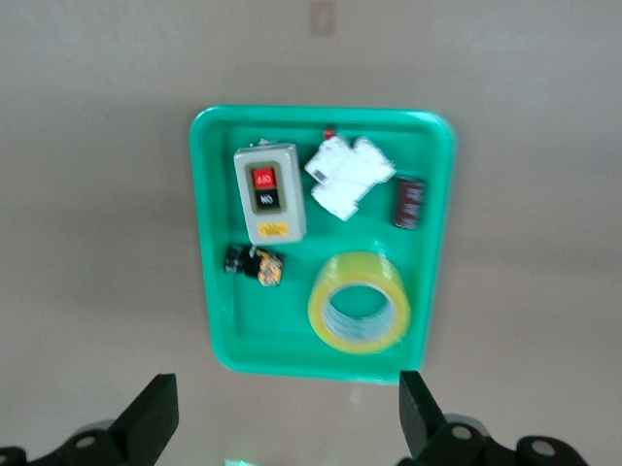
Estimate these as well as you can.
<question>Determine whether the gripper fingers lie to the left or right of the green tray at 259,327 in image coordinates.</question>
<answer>Right.</answer>
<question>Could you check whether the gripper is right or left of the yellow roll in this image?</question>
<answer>Left.</answer>
